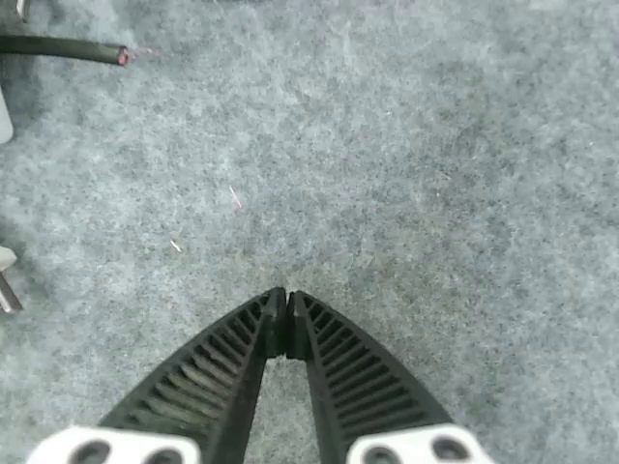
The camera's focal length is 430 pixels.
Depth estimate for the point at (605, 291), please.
14.9 cm
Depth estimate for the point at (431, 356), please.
14.1 cm
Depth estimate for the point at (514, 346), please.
14.4 cm
